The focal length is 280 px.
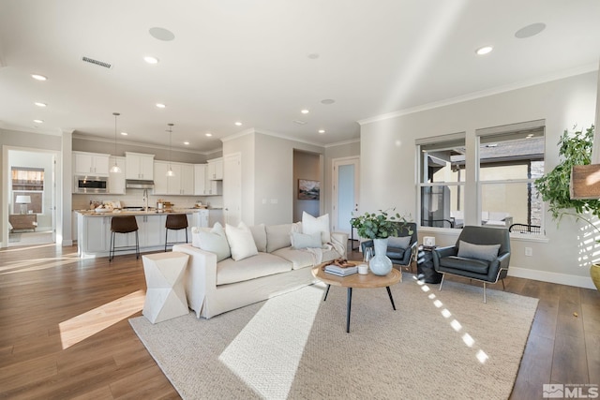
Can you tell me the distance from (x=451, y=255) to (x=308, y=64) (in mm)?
3191

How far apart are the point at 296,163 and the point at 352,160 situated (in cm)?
199

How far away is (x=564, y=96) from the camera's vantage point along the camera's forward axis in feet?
12.0

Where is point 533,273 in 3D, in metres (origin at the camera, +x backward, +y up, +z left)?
(-3.96, -1.05, -3.36)

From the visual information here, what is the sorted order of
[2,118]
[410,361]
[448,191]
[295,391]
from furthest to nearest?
[2,118] → [448,191] → [410,361] → [295,391]

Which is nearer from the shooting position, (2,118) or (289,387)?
(289,387)

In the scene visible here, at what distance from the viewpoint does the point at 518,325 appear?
2.56m

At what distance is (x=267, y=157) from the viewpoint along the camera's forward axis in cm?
672

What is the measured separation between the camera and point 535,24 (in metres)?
2.66

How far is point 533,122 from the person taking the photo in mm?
3893

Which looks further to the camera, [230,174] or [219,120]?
[230,174]

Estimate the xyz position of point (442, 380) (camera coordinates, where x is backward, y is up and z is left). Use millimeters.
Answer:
(-1773, -1165, -914)

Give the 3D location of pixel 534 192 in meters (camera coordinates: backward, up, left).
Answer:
(-4.10, 0.11, -3.49)

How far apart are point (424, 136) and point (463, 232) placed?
188 centimetres

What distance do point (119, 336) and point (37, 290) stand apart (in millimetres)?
2061

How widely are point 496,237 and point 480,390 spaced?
2521mm

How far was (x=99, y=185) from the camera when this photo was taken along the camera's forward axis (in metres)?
7.32

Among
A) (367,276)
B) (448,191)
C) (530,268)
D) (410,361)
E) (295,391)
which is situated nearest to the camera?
(295,391)

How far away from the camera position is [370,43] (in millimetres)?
2988

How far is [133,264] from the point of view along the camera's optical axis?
4867 mm

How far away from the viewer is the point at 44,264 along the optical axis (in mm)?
4781

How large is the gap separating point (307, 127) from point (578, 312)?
17.4 ft

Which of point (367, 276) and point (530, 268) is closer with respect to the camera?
point (367, 276)
